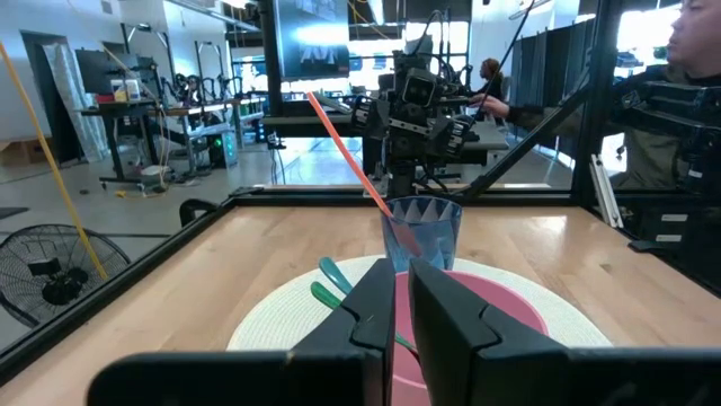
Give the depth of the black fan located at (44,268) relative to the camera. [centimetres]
150.0
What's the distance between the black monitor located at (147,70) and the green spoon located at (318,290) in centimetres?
518.5
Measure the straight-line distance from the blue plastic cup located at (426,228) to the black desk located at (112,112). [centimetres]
476.4
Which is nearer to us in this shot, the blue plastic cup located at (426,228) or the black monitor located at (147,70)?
blue plastic cup
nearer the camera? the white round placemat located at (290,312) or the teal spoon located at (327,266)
teal spoon
